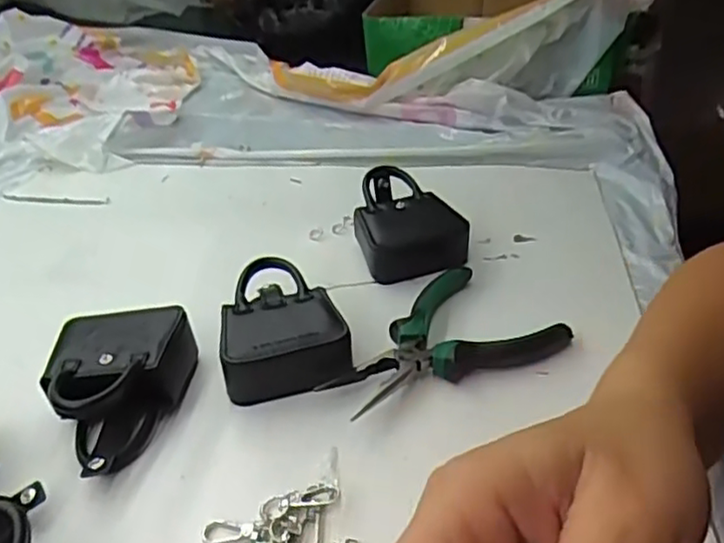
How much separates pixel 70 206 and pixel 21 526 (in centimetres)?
40.8

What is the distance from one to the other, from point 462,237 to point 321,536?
10.02 inches

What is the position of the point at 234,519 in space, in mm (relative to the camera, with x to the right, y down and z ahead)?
(-62, 121, 327)

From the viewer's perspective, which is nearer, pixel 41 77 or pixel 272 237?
pixel 272 237

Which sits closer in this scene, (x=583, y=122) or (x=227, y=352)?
(x=227, y=352)

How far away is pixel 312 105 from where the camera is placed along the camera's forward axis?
0.793 metres

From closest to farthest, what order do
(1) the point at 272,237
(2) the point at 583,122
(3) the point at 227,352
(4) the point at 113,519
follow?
(4) the point at 113,519, (3) the point at 227,352, (1) the point at 272,237, (2) the point at 583,122

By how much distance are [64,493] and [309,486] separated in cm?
12.8

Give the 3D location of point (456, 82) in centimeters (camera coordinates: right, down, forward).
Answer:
(10.6, -21.3, 75.4)

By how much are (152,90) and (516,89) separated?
0.430 meters

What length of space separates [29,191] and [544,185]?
0.495m

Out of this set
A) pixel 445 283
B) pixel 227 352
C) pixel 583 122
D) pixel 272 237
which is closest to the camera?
pixel 227 352

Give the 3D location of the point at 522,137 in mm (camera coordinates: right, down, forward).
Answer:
(163, -136, 679)

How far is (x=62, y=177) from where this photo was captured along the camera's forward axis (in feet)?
2.188

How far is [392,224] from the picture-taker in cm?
49.5

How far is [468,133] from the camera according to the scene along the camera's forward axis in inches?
28.24

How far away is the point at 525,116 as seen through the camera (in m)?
0.722

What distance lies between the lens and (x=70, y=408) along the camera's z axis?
34.4cm

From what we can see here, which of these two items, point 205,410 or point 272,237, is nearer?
point 205,410

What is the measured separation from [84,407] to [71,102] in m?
0.602

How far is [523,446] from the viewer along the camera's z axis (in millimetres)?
174

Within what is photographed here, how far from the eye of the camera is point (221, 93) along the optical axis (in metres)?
0.870

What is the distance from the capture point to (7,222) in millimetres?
604
